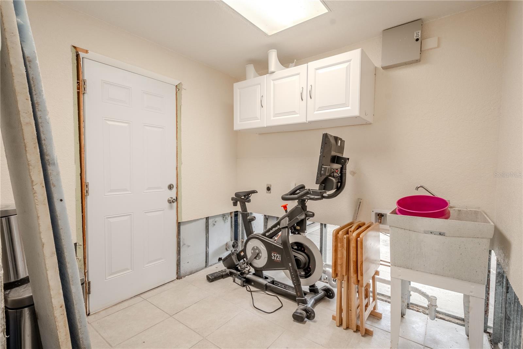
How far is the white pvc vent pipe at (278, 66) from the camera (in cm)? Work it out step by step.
Endpoints: (268, 61), (295, 61)
Real size ≈ 29.4 cm
Size in pixels = 295 - 268 = 27 px
Focal length ≈ 240 px
Depth = focal length × real size / size in pixels = 240 × 29.4 / 27 = 261.3 cm
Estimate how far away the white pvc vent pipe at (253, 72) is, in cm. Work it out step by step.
Endpoints: (250, 63), (250, 79)
Real size ≈ 18.4 cm
Size in pixels = 79 - 63 = 16 px
Depth = focal length × real size / size in pixels = 240 × 18.4 / 16 = 276.0 cm
